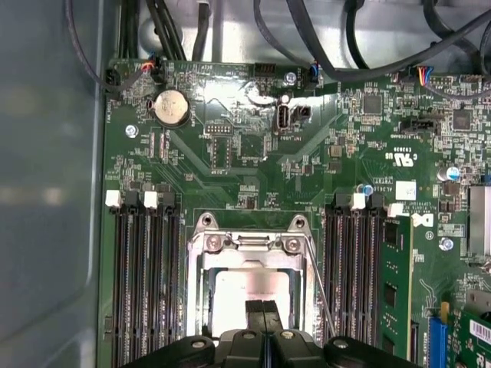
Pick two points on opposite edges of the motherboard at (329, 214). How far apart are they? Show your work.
Actual size ≈ 22.6 cm
Endpoints: (102, 214), (484, 214)
Size in the image = 484 − 102 = 382 px
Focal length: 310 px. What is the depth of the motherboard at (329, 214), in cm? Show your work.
Depth = focal length × actual size / size in the image = 310 × 22.6 / 382 = 18.3 cm
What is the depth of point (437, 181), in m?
0.188
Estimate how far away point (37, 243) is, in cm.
12.5
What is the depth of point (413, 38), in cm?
20.3
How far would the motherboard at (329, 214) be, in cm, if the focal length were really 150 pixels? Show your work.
Depth = focal length × actual size / size in the image = 150 × 22.6 / 382 = 8.9 cm
